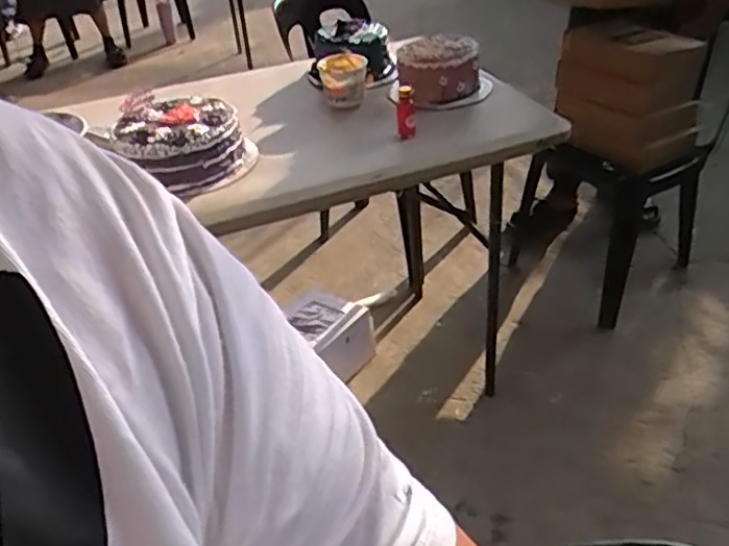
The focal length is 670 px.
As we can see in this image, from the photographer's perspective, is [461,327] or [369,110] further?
[461,327]

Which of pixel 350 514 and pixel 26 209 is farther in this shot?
pixel 350 514

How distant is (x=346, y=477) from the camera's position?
0.240m

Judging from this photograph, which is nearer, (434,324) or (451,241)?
(434,324)

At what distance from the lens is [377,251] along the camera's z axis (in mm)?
2045

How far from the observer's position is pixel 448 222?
6.751ft

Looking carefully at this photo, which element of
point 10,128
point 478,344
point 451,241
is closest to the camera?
point 10,128

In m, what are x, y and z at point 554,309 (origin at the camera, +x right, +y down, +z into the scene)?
(0.530, 0.103, 1.874)

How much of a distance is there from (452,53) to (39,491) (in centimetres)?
116.8

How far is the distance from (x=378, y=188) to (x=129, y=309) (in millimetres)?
969

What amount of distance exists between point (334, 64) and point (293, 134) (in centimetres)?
14.9

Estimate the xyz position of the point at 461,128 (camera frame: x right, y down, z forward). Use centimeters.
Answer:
(16.5, -24.5, 114.0)

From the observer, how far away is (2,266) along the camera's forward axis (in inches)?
6.35

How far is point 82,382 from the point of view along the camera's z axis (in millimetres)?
162

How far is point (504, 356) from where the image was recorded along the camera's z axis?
1661mm

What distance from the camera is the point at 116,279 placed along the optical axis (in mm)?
183

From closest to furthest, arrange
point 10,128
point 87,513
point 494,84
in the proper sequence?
point 87,513
point 10,128
point 494,84

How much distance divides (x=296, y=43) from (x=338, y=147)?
65.2 cm

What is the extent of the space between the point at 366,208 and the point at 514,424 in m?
0.889

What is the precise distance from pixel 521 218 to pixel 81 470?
6.315 feet

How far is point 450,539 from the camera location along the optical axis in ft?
0.936

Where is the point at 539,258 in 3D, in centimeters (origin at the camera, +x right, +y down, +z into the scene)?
(51.2, -4.1, 196.0)

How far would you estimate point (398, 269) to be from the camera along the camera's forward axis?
193.5 centimetres
